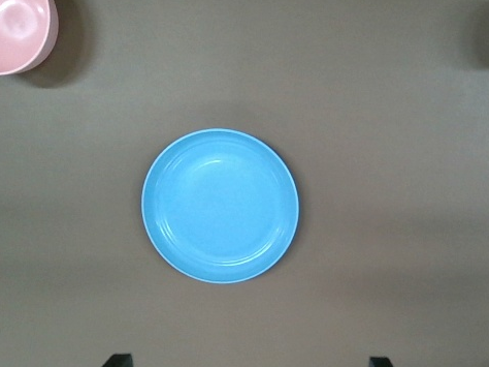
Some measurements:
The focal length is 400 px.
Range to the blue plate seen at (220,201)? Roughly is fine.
Roughly 0.52 metres.
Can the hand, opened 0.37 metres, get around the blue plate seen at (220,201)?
yes
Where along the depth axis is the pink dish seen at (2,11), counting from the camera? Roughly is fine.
It's roughly 0.47 metres from the lens.
